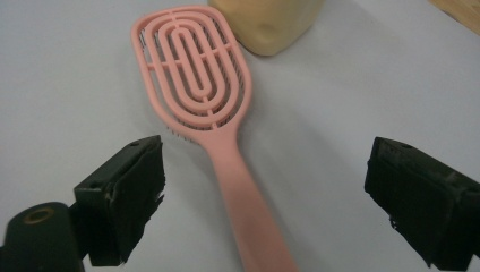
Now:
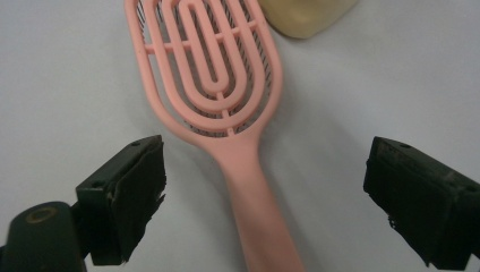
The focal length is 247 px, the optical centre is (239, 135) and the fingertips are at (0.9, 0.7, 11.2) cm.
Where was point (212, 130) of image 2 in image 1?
[200, 125]
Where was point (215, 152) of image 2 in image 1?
[204, 143]
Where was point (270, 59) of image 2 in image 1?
[242, 72]
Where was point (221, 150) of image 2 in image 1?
[208, 141]
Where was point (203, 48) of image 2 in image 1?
[191, 65]
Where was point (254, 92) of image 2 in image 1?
[231, 96]
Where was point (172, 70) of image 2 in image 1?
[168, 82]
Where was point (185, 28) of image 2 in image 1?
[176, 51]
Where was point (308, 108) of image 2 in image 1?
[277, 109]
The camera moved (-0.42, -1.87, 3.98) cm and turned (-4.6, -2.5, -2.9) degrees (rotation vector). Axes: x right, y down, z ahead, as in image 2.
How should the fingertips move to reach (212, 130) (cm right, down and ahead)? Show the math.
In image 1: (200, 125)
Lens distortion: small
Without the rotation = (200, 125) rotated by (4.6, 2.5, 2.9) degrees = (212, 103)
Disparity in y = 103 − 130 = -27 px
Pixels from centre = 103 − 135 = -32 px
Depth = (focal length × move down − pixels from centre × move ahead) / disparity = (247 × (-1.87) − (-32) × 3.98) / (-27) = (-461.89 − (-127.36)) / (-27) = -334.53 / (-27) = 12.4 cm
Right of the camera = (x − centre x) × depth / focal length = (212 − 239) × 12.4 / 247 = -1.4 cm
Down from the camera = (y − centre y) × depth / focal length = (130 − 135) × 12.4 / 247 = -0.3 cm
Offset = (right, down, depth) − fingertips = (-1.4, -0.3, 12.4) − (0.9, 0.7, 11.2) = (-2.3, -1.0, 1.2) cm
Would the fingertips close on that exact spot? maybe
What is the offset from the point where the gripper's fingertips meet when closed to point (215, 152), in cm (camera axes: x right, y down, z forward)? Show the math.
In image 1: (204, 143)
Lens distortion: small
Without the rotation = (204, 143) rotated by (4.6, 2.5, 2.9) degrees = (215, 122)
Disparity in y = 122 − 152 = -30 px
Pixels from centre = 122 − 135 = -13 px
Depth = (focal length × move down − pixels from centre × move ahead) / disparity = (247 × (-1.87) − (-13) × 3.98) / (-30) = (-461.89 − (-51.74)) / (-30) = -410.15 / (-30) = 13.7 cm
Right of the camera = (x − centre x) × depth / focal length = (215 − 239) × 13.7 / 247 = -1.3 cm
Down from the camera = (y − centre y) × depth / focal length = (152 − 135) × 13.7 / 247 = 0.9 cm
Offset = (right, down, depth) − fingertips = (-1.3, 0.9, 13.7) − (0.9, 0.7, 11.2) = (-2.2, 0.2, 2.5) cm
Would the fingertips close on that exact spot? no
